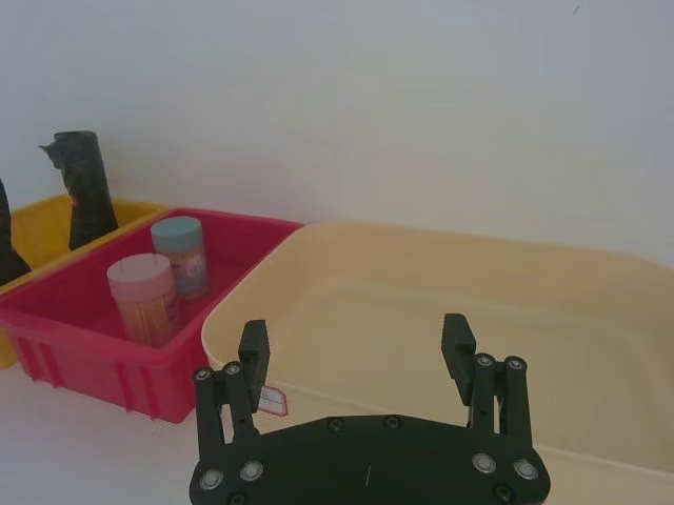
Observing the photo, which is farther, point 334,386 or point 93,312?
point 93,312

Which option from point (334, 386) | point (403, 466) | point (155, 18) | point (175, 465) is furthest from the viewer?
point (155, 18)

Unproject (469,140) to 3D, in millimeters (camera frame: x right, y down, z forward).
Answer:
(121, -104, 382)

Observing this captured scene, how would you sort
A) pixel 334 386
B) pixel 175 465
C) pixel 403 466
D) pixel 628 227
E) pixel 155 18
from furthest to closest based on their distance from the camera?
pixel 155 18
pixel 628 227
pixel 334 386
pixel 175 465
pixel 403 466

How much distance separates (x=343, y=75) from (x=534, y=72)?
166 millimetres

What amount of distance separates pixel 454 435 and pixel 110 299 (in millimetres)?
403

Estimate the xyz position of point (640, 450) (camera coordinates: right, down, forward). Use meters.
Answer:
(0.214, 0.141, 0.290)

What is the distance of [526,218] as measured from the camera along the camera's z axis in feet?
1.307

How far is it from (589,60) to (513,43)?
59 mm

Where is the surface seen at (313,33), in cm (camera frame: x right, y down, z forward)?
(-2.4, -20.4, 38.2)

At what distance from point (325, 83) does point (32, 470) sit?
38.5cm

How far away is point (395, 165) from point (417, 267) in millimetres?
109

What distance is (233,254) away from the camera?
49.3 centimetres

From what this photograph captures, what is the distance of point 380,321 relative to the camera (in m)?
0.410

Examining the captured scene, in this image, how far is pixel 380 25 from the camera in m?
0.361

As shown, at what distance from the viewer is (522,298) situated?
0.416 m

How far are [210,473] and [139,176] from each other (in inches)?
19.23

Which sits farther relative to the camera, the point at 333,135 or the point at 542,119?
the point at 333,135

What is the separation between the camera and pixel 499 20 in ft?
1.082

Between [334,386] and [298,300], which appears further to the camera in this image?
[298,300]

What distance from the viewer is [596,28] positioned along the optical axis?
311 mm

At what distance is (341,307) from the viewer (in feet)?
1.405

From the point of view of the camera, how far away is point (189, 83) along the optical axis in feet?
1.456
